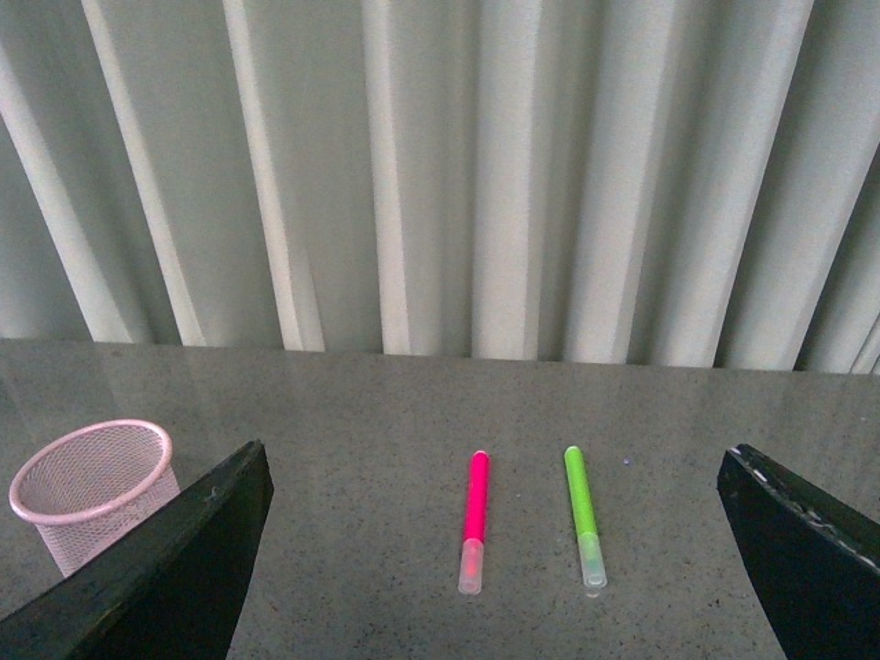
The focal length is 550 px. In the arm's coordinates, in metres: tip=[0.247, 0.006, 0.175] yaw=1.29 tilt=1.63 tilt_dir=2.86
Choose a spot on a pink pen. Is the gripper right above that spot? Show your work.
Pink pen: pixel (477, 491)
Where the gripper would land: below the image
Offset right in the image ≈ 0.015 m
Offset up in the image ≈ 0.259 m
Image right, in the arm's axes = (cos(yaw), sin(yaw)) = (cos(1.29), sin(1.29)) = (0.277, 0.961)
Image up, in the arm's axes = (-sin(yaw), cos(yaw)) = (-0.961, 0.277)
Move = offset right × image right + offset up × image up = 0.015 × (0.277, 0.961) + 0.259 × (-0.961, 0.277) = (-0.245, 0.086) m
Goal = tip + move = (0.247, 0.006) + (-0.245, 0.086) = (0.002, 0.092) m
Length of the move = √((-0.245)² + 0.086²) = 0.260 m
Lined up (within 0.02 m)? 0.260 ≥ 0.02, so no
